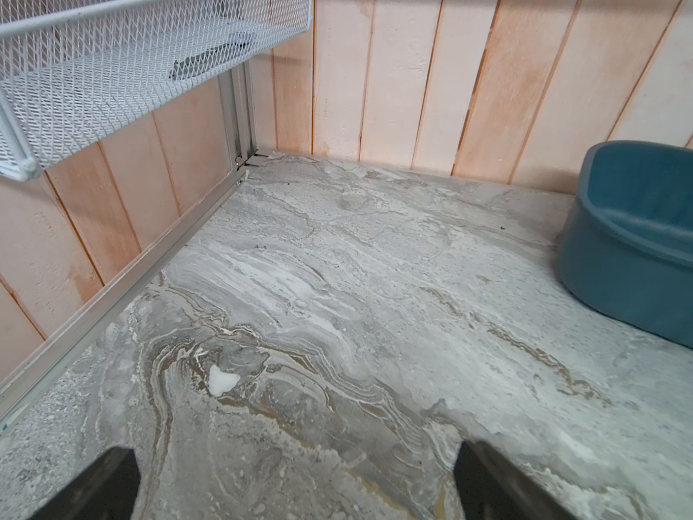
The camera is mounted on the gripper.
[INFO] distance from camera to the spot at (x=281, y=223) (centimetres): 33.6
[INFO] the spot at (x=283, y=118) to the spot at (x=381, y=273) dist (centimetres): 26.6
[INFO] closer to viewer the spot at (x=381, y=273) vs the spot at (x=329, y=408): spot at (x=329, y=408)
